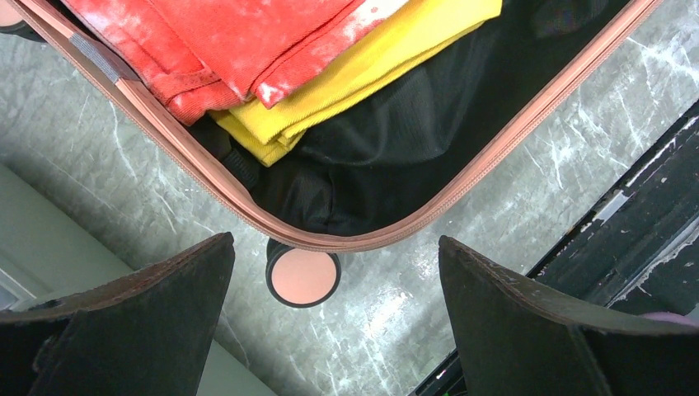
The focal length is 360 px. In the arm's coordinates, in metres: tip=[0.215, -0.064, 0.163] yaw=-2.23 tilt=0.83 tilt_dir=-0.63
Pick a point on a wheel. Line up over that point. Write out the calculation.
Wheel: pixel (304, 271)
Going straight down, the gripper lands at: (341, 222)
Gap right in the picture ≈ -0.029 m
Gap up in the picture ≈ -0.040 m
Picture right, in the arm's axes = (cos(yaw), sin(yaw)) = (cos(-2.23), sin(-2.23)) = (-0.612, -0.790)
Picture up, in the arm's axes = (-sin(yaw), cos(yaw)) = (0.790, -0.612)
Move = gap right · picture right + gap up · picture up = -0.029 · (-0.612, -0.790) + (-0.040) · (0.790, -0.612) = (-0.014, 0.047) m
Goal = tip + move = (0.215, -0.064) + (-0.014, 0.047) = (0.201, -0.017) m
Length of the move = √((-0.014)² + 0.047²) = 0.049 m
Lined up before the move (within 0.02 m)? 0.049 ≥ 0.02, so no
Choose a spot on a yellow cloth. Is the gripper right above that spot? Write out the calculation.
Yellow cloth: pixel (430, 22)
Going straight down, the gripper lands at: (341, 222)
Gap right in the picture ≈ 0.055 m
Gap up in the picture ≈ 0.128 m
Picture right, in the arm's axes = (cos(yaw), sin(yaw)) = (cos(-2.23), sin(-2.23)) = (-0.612, -0.790)
Picture up, in the arm's axes = (-sin(yaw), cos(yaw)) = (0.790, -0.612)
Move = gap right · picture right + gap up · picture up = 0.055 · (-0.612, -0.790) + 0.128 · (0.790, -0.612) = (0.067, -0.122) m
Goal = tip + move = (0.215, -0.064) + (0.067, -0.122) = (0.282, -0.186) m
Length of the move = √(0.067² + (-0.122)²) = 0.139 m
Lined up (within 0.02 m)? 0.139 ≥ 0.02, so no
